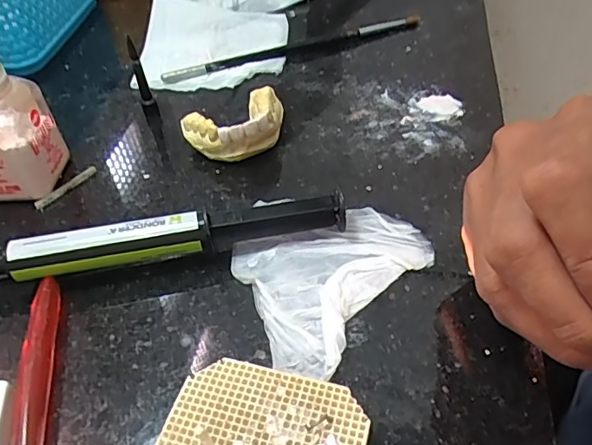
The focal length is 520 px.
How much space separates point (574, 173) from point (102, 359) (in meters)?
0.176

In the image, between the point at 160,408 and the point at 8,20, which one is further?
the point at 8,20

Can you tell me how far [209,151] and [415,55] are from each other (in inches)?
6.56

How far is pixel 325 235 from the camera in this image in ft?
0.789

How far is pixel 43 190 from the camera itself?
10.48 inches

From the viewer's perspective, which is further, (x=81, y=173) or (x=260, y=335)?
(x=81, y=173)

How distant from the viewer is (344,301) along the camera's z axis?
0.212 meters

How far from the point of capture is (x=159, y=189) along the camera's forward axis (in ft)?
0.891

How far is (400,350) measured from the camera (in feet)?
0.657

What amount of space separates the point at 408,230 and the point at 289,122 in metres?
0.102

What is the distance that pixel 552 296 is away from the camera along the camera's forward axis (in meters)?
0.141

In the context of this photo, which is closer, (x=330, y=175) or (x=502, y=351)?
(x=502, y=351)

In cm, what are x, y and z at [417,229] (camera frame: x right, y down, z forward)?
(5.6, 0.3, 24.2)

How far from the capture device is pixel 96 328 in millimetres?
215

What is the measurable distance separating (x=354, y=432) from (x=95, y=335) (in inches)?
4.35

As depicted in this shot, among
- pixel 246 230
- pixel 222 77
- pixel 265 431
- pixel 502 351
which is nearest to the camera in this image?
pixel 265 431

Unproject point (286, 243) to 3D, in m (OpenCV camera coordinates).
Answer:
(-0.004, 0.010, 0.239)

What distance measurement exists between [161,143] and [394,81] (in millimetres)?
149

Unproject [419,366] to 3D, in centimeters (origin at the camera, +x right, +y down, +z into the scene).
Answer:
(4.7, 5.4, 19.5)

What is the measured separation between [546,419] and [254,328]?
112 millimetres

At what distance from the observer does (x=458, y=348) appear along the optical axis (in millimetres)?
199

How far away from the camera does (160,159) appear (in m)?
0.290

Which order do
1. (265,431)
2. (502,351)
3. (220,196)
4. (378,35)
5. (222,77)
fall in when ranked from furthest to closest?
1. (378,35)
2. (222,77)
3. (220,196)
4. (502,351)
5. (265,431)
